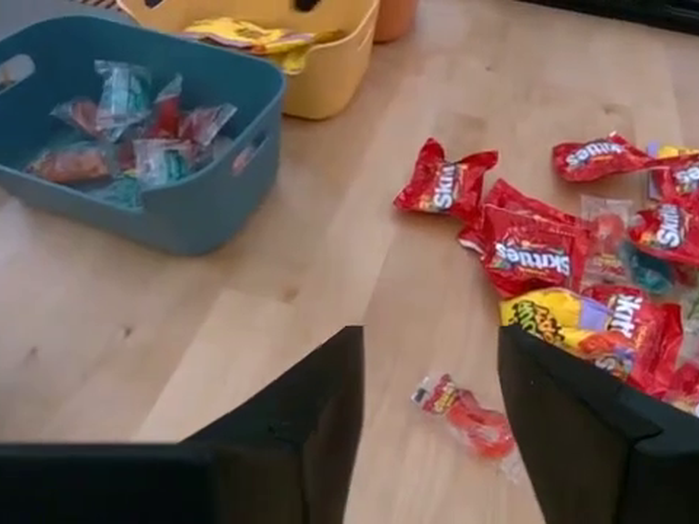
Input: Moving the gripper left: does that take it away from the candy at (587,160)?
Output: Yes.
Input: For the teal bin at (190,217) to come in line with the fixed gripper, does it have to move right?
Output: Yes.
